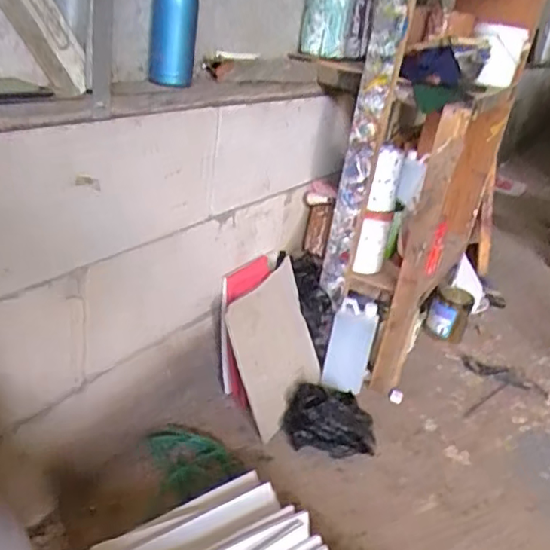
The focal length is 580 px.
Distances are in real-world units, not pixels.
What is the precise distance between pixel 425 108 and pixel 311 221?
0.354 metres

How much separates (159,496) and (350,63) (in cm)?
93.3

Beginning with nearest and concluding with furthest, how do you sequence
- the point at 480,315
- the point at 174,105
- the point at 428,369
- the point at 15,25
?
the point at 15,25 → the point at 174,105 → the point at 428,369 → the point at 480,315

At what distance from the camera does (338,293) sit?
1276mm

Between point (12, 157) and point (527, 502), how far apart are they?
1.050m

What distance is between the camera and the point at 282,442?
114.0cm

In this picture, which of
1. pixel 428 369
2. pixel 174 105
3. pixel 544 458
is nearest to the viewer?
pixel 174 105

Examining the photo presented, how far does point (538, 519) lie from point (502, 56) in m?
0.924

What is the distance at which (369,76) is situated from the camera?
1.089m

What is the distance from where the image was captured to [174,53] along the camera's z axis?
778mm

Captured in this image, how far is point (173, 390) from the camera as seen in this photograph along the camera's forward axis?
1105mm

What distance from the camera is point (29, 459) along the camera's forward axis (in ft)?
2.696

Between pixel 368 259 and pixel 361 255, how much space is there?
0.058 ft

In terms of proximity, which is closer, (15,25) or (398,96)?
(15,25)

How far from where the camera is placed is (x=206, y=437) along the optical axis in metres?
1.125

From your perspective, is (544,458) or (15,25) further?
(544,458)

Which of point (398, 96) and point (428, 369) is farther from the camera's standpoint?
point (428, 369)

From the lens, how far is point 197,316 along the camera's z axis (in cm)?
109.2

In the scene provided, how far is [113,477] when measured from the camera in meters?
1.000

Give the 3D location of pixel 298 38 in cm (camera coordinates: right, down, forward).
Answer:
(4.8, -47.5, 117.3)

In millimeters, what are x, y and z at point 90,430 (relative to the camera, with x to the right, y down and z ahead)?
(-296, 249, 934)

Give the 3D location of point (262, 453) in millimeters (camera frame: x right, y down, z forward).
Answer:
(-24, 344, 1122)

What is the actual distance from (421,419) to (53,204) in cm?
88.7
